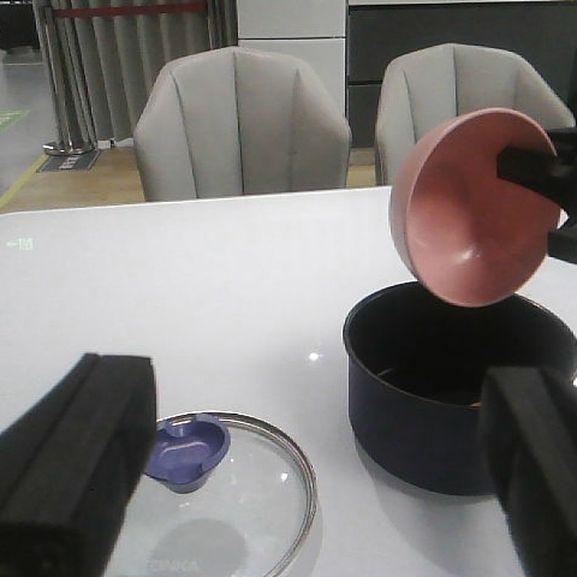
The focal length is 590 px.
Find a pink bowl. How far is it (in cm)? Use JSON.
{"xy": [470, 228], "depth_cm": 43.4}
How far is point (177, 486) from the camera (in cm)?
36.8
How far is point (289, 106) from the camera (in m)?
1.379
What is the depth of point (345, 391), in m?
0.516
